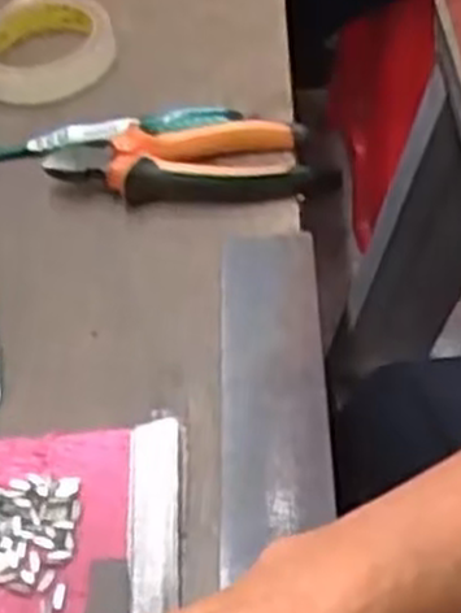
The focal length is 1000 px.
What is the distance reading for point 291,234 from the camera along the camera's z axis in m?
0.544

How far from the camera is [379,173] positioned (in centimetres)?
150.1

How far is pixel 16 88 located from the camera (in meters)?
0.667

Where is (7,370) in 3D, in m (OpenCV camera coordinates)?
(-0.111, 0.032, 0.498)

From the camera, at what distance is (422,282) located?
39.05 inches

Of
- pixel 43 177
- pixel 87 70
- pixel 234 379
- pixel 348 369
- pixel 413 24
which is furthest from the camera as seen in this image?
pixel 413 24

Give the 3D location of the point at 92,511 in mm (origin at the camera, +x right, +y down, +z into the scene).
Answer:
(-59, 88, 432)

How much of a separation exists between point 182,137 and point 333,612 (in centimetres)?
34.1

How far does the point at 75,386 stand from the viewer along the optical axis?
495 millimetres

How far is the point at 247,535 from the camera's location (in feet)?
1.388

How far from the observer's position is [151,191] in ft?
1.863

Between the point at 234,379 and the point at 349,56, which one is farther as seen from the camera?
the point at 349,56

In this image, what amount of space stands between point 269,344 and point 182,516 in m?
0.099

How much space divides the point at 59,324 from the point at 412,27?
3.371 feet

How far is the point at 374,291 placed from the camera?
3.290ft

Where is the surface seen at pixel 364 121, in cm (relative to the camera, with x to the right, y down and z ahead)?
(21.4, -29.7, 159.6)

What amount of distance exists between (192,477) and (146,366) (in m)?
0.074

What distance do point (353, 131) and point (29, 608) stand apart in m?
1.313

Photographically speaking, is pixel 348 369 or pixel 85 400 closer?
pixel 85 400

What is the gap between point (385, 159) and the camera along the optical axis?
1.486 meters

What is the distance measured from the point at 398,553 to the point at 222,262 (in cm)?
23.0

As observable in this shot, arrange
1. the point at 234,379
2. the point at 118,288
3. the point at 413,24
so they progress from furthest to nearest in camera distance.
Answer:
the point at 413,24, the point at 118,288, the point at 234,379

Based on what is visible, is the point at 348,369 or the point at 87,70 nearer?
the point at 87,70
